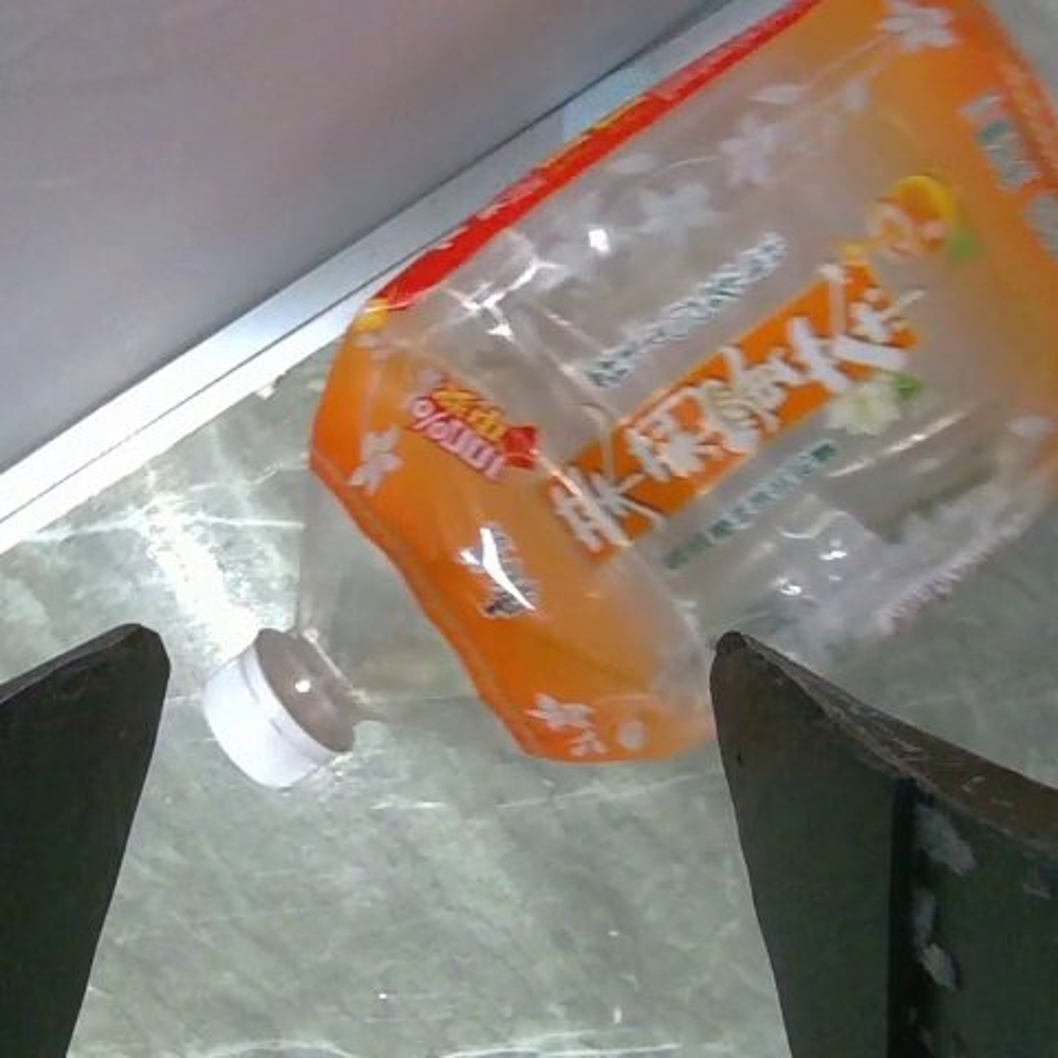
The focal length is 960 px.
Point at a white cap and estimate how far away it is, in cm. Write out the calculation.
Location: (265, 739)
Endpoints: (218, 671), (301, 777)
Size in pixels = √((301 - 218)² + (777 - 671)²) = 135 px
Real size ≈ 2.7 cm
Distance = focal length × real size / size in pixels = 960 × 2.7 / 135 = 19.2 cm
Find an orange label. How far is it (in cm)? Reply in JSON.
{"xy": [543, 505], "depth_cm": 16.9}
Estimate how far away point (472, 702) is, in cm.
24.2
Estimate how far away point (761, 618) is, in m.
0.172
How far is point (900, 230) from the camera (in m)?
0.156
